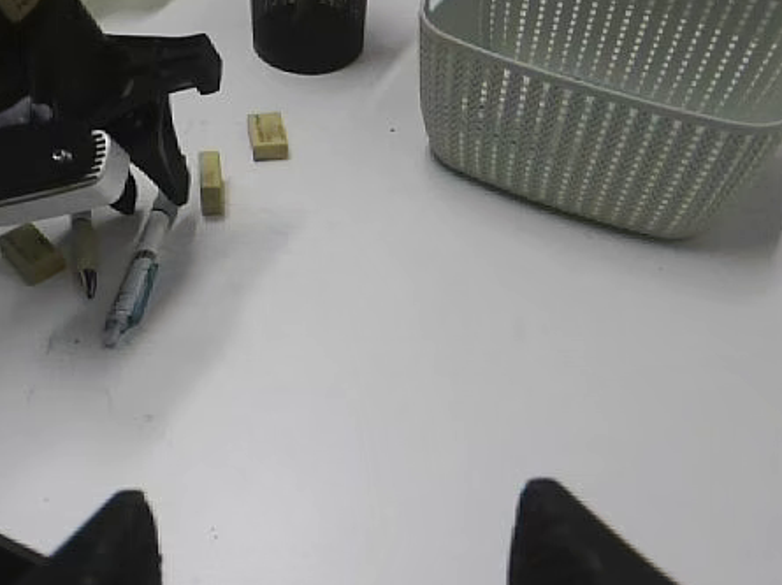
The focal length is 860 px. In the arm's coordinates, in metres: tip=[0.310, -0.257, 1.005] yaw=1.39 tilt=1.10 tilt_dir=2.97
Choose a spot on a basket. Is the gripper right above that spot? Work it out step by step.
Basket: pixel (619, 101)
Spot straight below the gripper: below the image
Gap right in the image ≈ 0.140 m
Gap up in the image ≈ 0.305 m
Image right, in the arm's axes = (cos(yaw), sin(yaw)) = (cos(1.39), sin(1.39)) = (0.180, 0.984)
Image up, in the arm's axes = (-sin(yaw), cos(yaw)) = (-0.984, 0.180)
Move = gap right · image right + gap up · image up = 0.140 · (0.180, 0.984) + 0.305 · (-0.984, 0.180) = (-0.275, 0.193) m
Goal = tip + move = (0.310, -0.257) + (-0.275, 0.193) = (0.035, -0.064) m
Distance to move = √((-0.275)² + 0.193²) = 0.336 m
Lined up (within 0.02 m)? 0.336 ≥ 0.02, so no
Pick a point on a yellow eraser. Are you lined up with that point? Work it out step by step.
Yellow eraser: pixel (267, 130)
Spot straight below the gripper: below the image
Gap right in the image ≈ -0.038 m
Gap up in the image ≈ 0.382 m
Image right, in the arm's axes = (cos(yaw), sin(yaw)) = (cos(1.39), sin(1.39)) = (0.180, 0.984)
Image up, in the arm's axes = (-sin(yaw), cos(yaw)) = (-0.984, 0.180)
Move = gap right · image right + gap up · image up = -0.038 · (0.180, 0.984) + 0.382 · (-0.984, 0.180) = (-0.383, 0.031) m
Goal = tip + move = (0.310, -0.257) + (-0.383, 0.031) = (-0.073, -0.226) m
Distance to move = √((-0.383)² + 0.031²) = 0.384 m
Lined up (within 0.02 m)? 0.384 ≥ 0.02, so no
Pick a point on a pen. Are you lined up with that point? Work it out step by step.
Pen: pixel (139, 283)
Spot straight below the gripper: below the image
Gap right in the image ≈ -0.100 m
Gap up in the image ≈ 0.257 m
Image right, in the arm's axes = (cos(yaw), sin(yaw)) = (cos(1.39), sin(1.39)) = (0.180, 0.984)
Image up, in the arm's axes = (-sin(yaw), cos(yaw)) = (-0.984, 0.180)
Move = gap right · image right + gap up · image up = -0.100 · (0.180, 0.984) + 0.257 · (-0.984, 0.180) = (-0.271, -0.052) m
Goal = tip + move = (0.310, -0.257) + (-0.271, -0.052) = (0.039, -0.309) m
Distance to move = √((-0.271)² + (-0.052)²) = 0.276 m
Lined up (within 0.02 m)? 0.276 ≥ 0.02, so no
